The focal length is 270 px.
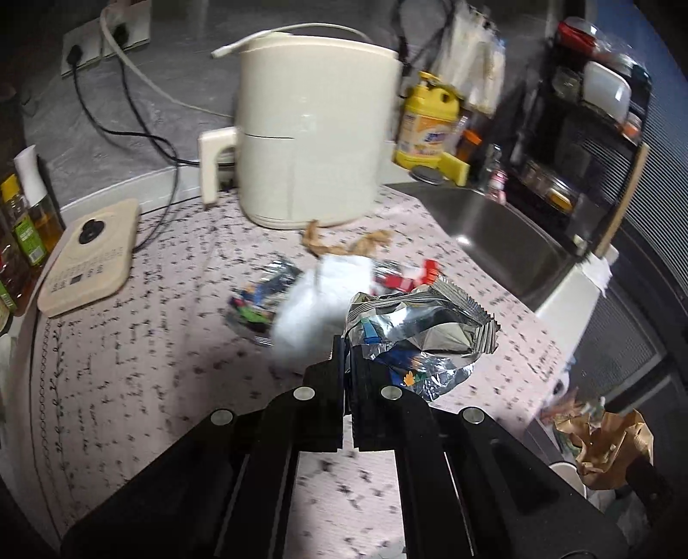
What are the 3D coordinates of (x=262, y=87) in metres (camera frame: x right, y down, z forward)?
(-0.086, -0.202, 0.222)

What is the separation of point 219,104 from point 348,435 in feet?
1.71

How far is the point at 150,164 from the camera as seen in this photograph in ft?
1.17

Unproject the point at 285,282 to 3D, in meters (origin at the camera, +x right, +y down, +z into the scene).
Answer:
(-0.060, 0.007, 0.270)

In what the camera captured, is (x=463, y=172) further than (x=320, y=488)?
Yes

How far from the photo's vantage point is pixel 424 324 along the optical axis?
0.12 meters

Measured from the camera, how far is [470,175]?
642mm

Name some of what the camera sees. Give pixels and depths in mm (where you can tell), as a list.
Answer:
- white tissue (314, 310): 229 mm
- patterned counter mat (151, 366): 194 mm
- crumpled silver foil wrapper (419, 329): 124 mm
- red-and-white wrapper (409, 277)
- colourful foil wrapper (258, 301): 239 mm
- cream air fryer (314, 129): 260 mm

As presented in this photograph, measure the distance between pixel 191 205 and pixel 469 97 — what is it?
0.69m

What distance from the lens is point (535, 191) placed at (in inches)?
19.61

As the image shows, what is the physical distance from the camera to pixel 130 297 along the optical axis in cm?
24.3

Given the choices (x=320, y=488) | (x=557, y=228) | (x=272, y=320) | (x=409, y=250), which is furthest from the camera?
(x=557, y=228)

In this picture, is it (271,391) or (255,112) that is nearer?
(271,391)

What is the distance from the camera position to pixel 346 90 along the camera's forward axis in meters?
0.24

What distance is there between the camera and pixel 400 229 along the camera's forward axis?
390mm

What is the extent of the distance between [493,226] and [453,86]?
36.7 cm

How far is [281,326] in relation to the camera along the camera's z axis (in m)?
0.22

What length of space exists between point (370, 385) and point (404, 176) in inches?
22.23
